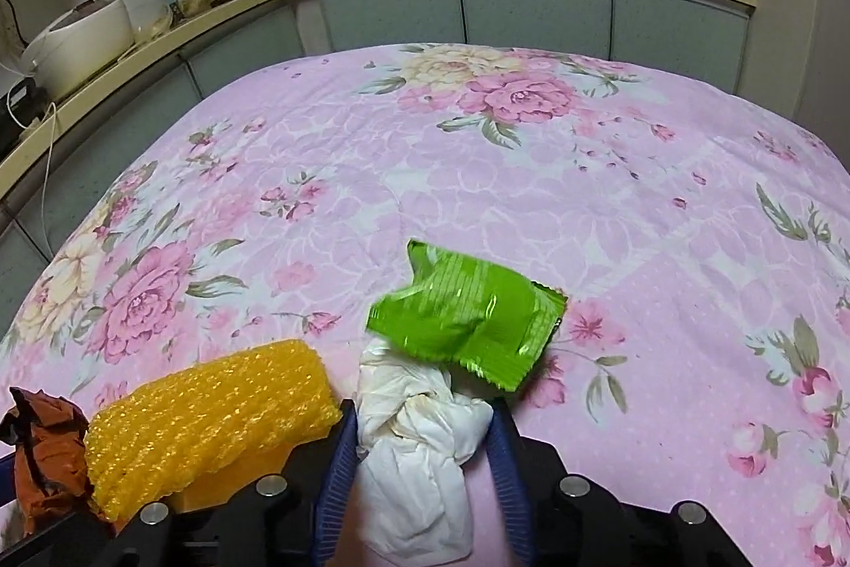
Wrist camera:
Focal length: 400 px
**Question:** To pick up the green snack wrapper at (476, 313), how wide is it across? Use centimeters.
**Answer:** Close to 3.1 cm.

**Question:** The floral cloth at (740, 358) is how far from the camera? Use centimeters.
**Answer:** Its depth is about 11.6 cm.

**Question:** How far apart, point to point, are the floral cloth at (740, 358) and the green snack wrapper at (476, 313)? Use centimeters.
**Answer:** Looks like 10.7 cm.

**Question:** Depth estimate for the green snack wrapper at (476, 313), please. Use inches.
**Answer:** Maybe 4.2 in.

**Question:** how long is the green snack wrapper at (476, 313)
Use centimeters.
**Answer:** I'd put the green snack wrapper at (476, 313) at 4.4 cm.

